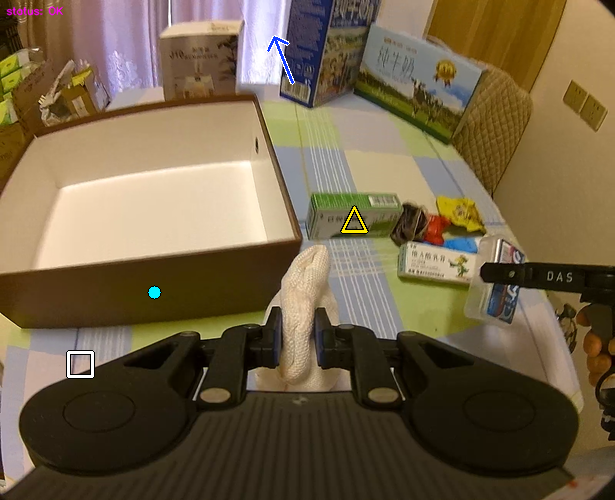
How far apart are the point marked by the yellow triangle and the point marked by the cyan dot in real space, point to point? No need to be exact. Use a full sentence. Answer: As the crow flies, the point marked by the yellow triangle to the point marked by the cyan dot is 231 mm.
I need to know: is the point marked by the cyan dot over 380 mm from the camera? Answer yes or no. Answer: no
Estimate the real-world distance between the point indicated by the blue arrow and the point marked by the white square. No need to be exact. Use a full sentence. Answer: Measured in 3D, the distance from the point indicated by the blue arrow to the point marked by the white square is 1486 mm.
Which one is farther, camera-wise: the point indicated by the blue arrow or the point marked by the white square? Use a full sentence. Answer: From the camera's viewpoint, the farther of the point indicated by the blue arrow and the point marked by the white square is the point indicated by the blue arrow.
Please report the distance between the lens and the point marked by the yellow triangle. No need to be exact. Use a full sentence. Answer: In this image, the depth of the point marked by the yellow triangle is roughly 333 mm.
